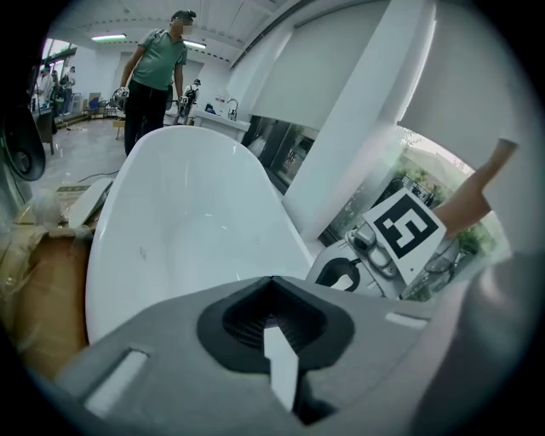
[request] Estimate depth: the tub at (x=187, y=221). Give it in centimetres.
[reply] 76.8
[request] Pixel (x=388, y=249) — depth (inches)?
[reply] 3.8
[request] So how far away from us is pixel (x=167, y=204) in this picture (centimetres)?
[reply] 65.7
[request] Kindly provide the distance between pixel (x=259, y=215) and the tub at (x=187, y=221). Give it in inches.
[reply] 20.1
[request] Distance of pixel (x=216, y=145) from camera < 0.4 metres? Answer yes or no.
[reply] No.
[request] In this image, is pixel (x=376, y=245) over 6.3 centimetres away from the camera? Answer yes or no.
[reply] Yes.
